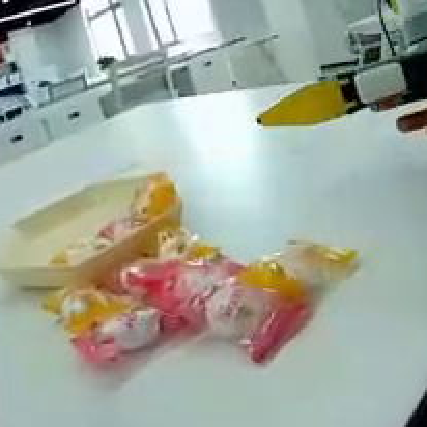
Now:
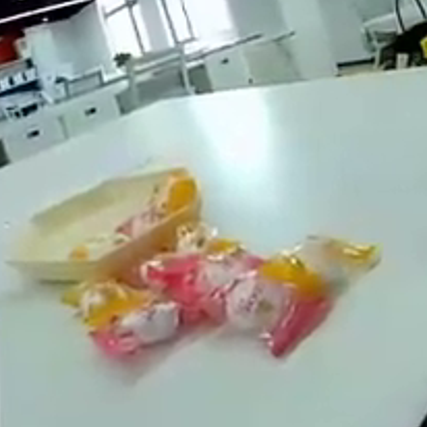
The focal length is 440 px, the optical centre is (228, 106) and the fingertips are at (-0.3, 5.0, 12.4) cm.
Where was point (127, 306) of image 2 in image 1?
[108, 313]
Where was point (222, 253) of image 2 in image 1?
[202, 259]
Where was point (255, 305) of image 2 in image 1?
[235, 311]
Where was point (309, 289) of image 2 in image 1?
[289, 294]
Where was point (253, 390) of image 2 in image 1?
[236, 395]
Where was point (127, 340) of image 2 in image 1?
[108, 347]
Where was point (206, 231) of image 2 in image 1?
[186, 236]
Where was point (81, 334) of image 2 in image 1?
[63, 341]
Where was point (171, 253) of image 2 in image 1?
[151, 259]
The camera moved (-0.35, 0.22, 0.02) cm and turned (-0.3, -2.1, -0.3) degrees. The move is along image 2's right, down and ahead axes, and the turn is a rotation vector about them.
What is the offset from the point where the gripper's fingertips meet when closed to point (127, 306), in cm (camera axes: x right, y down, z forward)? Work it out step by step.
Match in image 1: (108, 313)
Lens distortion: too large to triangulate
Estimated depth ≈ 26.1 cm
Right of the camera ≈ -6.6 cm
Down from the camera ≈ 13.1 cm
From the fingertips = (right, down, depth) − fingertips = (-6.6, 13.1, 26.1) − (-0.3, 5.0, 12.4) = (-6.3, 8.1, 13.7) cm
Would closing now pinch that exact spot? no
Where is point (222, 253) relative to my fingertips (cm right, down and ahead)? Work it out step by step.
Match in image 1: (202, 259)
Lens distortion: small
With the camera's turn undone = (202, 259) rotated by (0.3, 2.1, 0.3) degrees = (217, 256)
Disparity in x = 217 − 222 = -5 px, too small to triangulate
Estimated depth ≈ 29.6 cm
Right of the camera ≈ -0.4 cm
Down from the camera ≈ 10.3 cm
From the fingertips = (right, down, depth) − fingertips = (-0.4, 10.3, 29.6) − (-0.3, 5.0, 12.4) = (-0.1, 5.3, 17.2) cm
Would closing now pinch that exact spot? no
